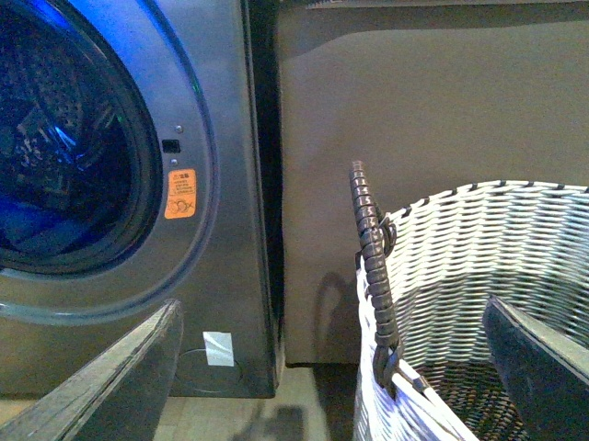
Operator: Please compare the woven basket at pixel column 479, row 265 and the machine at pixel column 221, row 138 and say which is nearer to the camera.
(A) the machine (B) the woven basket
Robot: (A) the machine
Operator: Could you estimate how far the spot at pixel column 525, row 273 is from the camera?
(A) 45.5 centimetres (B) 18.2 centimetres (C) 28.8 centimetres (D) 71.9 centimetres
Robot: (A) 45.5 centimetres
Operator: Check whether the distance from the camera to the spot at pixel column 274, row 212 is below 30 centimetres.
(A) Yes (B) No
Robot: (B) No
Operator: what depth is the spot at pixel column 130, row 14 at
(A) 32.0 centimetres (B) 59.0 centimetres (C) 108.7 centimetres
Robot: (A) 32.0 centimetres
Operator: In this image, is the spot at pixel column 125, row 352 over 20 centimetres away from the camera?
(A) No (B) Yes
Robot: (A) No
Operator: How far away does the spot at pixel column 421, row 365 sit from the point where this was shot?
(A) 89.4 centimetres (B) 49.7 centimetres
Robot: (B) 49.7 centimetres
